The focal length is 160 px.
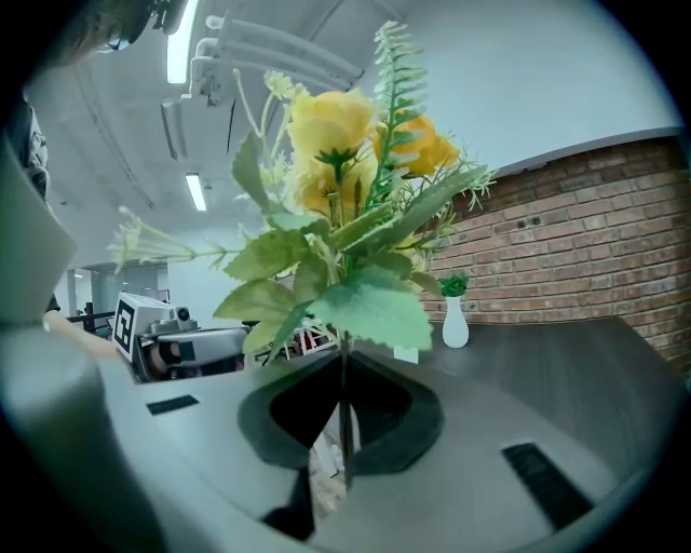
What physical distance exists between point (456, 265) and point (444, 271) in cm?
7.7

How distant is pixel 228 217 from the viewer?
360.5 centimetres

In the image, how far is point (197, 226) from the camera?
311.3cm

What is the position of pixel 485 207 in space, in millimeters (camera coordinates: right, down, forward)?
(668, -313, 611)

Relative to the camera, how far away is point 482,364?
394 mm

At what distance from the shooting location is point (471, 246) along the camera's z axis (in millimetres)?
696

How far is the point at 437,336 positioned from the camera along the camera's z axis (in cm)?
68.6

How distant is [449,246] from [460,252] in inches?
2.60

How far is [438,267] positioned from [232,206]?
4.399 metres

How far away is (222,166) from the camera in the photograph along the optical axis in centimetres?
202.0

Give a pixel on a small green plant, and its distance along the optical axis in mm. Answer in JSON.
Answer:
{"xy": [457, 323], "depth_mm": 546}

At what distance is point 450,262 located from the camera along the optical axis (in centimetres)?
79.4

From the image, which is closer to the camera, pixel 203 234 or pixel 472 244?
pixel 472 244

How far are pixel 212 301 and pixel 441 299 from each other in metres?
4.403

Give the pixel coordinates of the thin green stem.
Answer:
[342, 401]

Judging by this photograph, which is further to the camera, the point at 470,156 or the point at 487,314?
the point at 487,314

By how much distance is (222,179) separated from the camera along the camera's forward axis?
2.324m

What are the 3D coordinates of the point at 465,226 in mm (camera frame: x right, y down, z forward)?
(610, -239, 704)

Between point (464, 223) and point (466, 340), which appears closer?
point (466, 340)
